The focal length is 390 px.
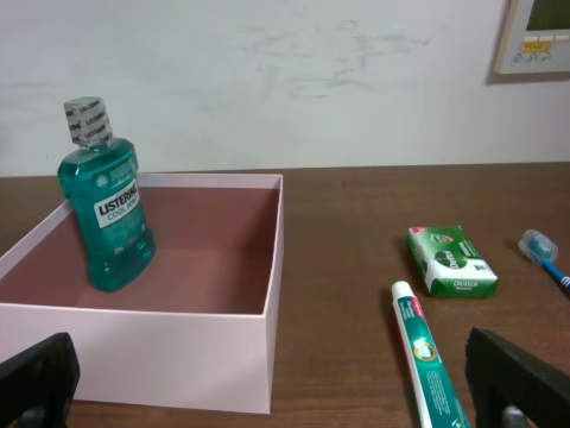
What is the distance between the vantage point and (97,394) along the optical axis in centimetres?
25.7

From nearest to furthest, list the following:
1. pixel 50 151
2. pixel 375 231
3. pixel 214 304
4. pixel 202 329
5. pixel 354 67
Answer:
1. pixel 202 329
2. pixel 214 304
3. pixel 375 231
4. pixel 354 67
5. pixel 50 151

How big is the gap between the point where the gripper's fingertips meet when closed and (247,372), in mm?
153

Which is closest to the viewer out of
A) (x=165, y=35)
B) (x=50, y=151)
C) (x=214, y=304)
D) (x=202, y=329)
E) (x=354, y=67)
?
(x=202, y=329)

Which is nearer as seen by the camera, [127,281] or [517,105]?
[127,281]

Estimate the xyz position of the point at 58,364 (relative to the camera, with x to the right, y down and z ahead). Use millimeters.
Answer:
(-52, 34, 85)

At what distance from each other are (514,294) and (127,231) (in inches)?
14.38

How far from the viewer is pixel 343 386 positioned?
280mm

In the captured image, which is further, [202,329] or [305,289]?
[305,289]

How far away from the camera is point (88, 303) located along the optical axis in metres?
0.350

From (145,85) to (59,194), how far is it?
0.683 feet

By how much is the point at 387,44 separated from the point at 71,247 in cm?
48.0

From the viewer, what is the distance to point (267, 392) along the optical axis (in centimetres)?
24.4

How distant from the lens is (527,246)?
1.375ft

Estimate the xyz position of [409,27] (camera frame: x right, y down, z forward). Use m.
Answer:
(0.170, -0.257, 0.539)

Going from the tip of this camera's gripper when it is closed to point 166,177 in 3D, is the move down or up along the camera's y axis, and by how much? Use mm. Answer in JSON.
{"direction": "up", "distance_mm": 71}

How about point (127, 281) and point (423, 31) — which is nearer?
point (127, 281)

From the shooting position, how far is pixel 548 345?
317 mm

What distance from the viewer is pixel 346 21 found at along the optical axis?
530 millimetres

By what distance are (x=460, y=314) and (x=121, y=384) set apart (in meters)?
0.279

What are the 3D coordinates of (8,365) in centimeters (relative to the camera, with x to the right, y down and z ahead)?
(-5.4, 3.0, 7.1)

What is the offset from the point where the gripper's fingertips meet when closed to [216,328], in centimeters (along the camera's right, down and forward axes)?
(-3.2, 3.0, 12.0)

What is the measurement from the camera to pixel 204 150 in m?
0.613

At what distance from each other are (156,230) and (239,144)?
243 millimetres

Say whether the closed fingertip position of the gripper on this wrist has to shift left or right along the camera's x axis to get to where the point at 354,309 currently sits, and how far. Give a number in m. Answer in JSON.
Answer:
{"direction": "right", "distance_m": 0.068}

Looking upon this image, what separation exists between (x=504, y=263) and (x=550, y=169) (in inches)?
12.41

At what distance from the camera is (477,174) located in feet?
2.004
